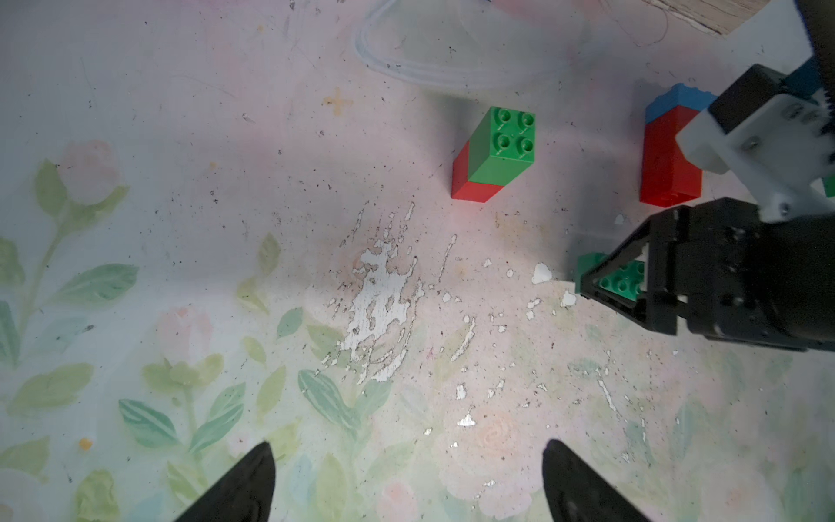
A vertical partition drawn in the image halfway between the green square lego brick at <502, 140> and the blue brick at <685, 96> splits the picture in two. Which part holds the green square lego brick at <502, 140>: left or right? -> left
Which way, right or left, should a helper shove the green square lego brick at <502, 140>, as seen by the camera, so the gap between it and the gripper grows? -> right
